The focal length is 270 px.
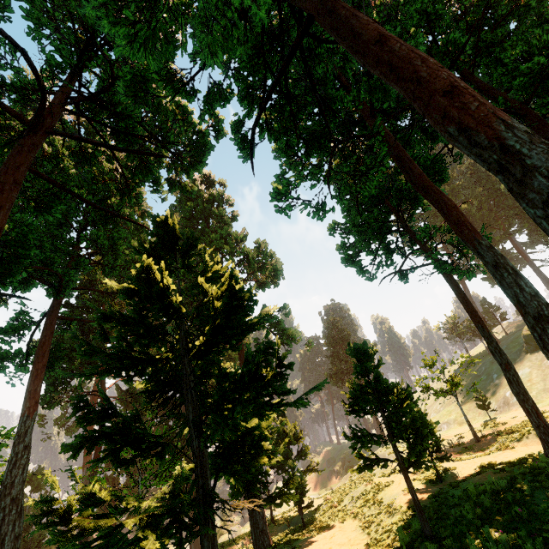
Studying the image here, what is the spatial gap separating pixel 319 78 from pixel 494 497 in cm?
1423

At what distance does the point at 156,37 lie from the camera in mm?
3826

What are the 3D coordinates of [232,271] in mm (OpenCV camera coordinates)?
(-1110, -78, 7176)

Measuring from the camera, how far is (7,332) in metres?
17.5

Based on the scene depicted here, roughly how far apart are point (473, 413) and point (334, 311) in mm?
42936

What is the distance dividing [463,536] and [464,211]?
223 ft

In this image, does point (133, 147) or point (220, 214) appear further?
point (220, 214)

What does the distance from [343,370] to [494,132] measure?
51.0 metres

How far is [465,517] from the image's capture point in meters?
8.65

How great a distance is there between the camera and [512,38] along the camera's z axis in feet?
42.4

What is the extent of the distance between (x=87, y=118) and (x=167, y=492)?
15757mm

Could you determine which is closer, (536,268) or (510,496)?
(510,496)

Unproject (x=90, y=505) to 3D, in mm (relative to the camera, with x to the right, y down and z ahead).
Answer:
(-2830, 3556, 4223)

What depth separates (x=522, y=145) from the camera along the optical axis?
262 centimetres

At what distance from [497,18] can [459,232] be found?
13.7 meters

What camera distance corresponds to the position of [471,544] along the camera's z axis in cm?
745

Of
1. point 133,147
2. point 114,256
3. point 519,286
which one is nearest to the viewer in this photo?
point 519,286

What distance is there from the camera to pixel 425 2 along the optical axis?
37.7ft

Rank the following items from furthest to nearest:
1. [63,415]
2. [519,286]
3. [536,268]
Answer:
[536,268] > [63,415] > [519,286]

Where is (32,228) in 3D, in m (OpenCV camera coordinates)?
(-15.02, -2.84, 17.02)

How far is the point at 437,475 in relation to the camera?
14930 millimetres

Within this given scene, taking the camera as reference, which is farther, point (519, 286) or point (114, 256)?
point (114, 256)

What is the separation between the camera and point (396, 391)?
394 inches
